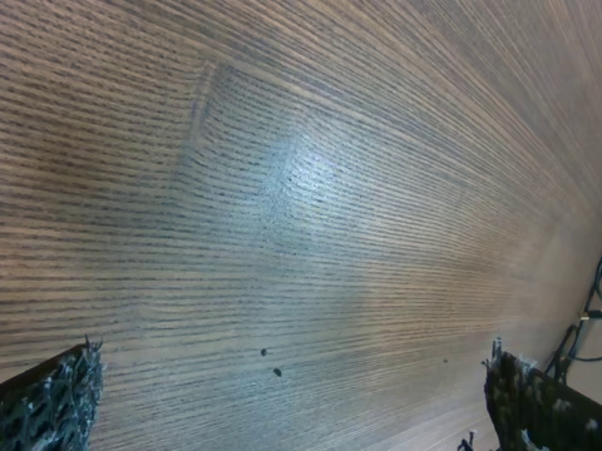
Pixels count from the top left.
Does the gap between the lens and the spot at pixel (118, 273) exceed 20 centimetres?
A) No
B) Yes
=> A
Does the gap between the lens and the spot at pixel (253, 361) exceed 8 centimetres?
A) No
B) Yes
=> B
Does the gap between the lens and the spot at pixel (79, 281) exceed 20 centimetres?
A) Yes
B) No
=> B
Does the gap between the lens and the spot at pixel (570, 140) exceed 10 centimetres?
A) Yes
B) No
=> A
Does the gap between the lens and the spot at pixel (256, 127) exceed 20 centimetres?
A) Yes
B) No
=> B
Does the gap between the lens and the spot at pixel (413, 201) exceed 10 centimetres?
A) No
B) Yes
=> B
